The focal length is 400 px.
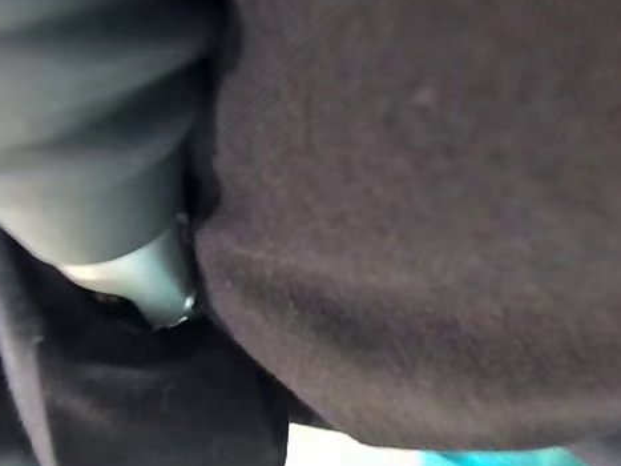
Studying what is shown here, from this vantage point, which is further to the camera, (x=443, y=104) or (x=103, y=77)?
(x=443, y=104)

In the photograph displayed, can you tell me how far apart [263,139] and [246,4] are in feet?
0.068

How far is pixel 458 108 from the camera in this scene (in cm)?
7.7

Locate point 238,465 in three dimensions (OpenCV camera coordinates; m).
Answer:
(-0.016, 0.051, 0.089)

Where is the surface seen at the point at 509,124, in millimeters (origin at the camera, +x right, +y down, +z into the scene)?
(37, -20, 76)

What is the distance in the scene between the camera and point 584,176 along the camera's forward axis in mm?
76

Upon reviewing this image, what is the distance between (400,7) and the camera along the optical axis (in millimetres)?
72

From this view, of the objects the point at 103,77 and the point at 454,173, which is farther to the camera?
the point at 454,173

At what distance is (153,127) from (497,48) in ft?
0.201

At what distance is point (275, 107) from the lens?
6.6cm

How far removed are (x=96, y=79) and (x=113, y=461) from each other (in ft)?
0.230

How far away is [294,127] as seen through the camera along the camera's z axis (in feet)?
0.236

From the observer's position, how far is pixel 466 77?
75 mm

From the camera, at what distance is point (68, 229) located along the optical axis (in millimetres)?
68

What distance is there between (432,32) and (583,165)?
0.036 m

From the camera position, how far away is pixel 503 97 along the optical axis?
75 millimetres

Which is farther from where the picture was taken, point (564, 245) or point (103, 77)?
point (564, 245)

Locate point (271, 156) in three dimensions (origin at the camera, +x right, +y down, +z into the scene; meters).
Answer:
(-0.007, -0.013, 0.068)

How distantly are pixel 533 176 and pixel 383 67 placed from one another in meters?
0.035

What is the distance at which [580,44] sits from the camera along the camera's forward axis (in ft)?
0.227
